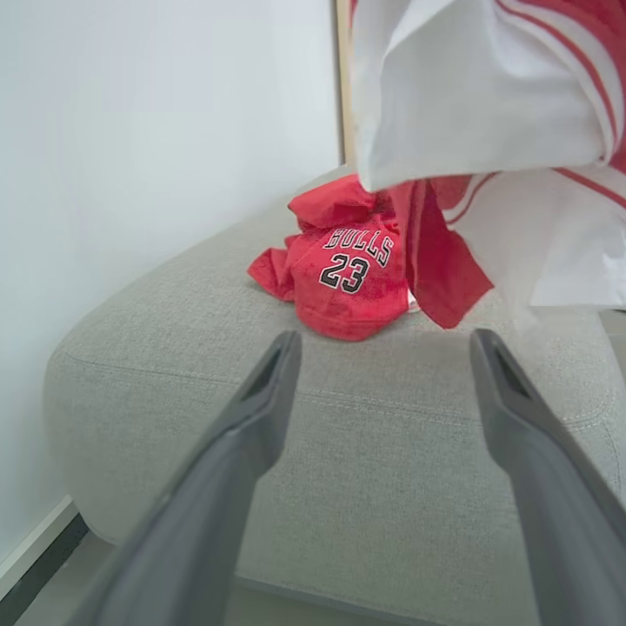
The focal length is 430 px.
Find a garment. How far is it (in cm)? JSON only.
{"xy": [335, 272], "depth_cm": 35.2}
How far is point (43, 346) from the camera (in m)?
0.486
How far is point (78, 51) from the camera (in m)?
0.483
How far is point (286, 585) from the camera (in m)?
0.387
